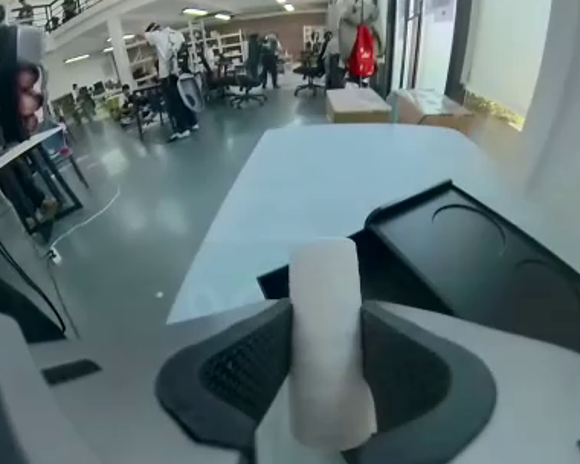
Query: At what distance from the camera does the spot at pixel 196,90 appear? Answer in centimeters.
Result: 251.5 cm
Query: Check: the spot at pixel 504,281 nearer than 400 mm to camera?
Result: yes
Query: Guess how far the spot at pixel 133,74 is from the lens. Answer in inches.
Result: 150.5 in
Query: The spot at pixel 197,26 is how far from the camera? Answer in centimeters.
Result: 387.0 cm
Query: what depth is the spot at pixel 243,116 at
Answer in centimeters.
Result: 310.4 cm
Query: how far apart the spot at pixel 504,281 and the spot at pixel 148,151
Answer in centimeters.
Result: 323.6 cm
